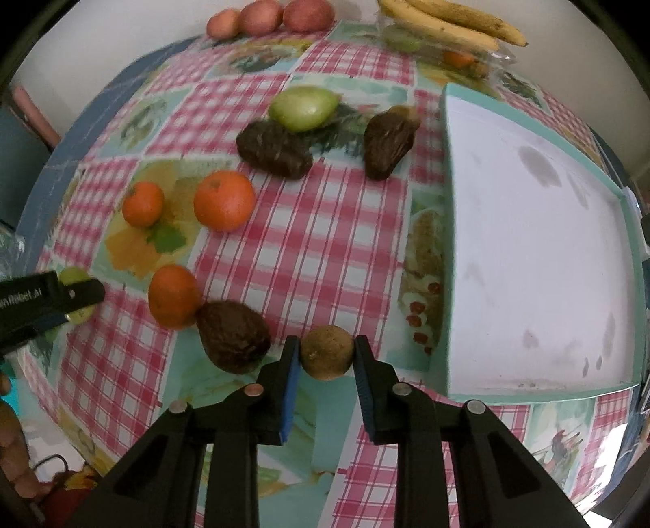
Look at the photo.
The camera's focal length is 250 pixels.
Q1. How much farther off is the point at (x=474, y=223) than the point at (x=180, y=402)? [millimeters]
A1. 76 millimetres.

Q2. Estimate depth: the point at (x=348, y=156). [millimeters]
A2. 162 millimetres.

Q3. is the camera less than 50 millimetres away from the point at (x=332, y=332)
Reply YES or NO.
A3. NO.

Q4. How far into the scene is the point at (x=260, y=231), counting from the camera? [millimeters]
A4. 149 millimetres.

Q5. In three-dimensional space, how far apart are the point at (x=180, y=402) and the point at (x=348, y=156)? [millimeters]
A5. 172 millimetres.

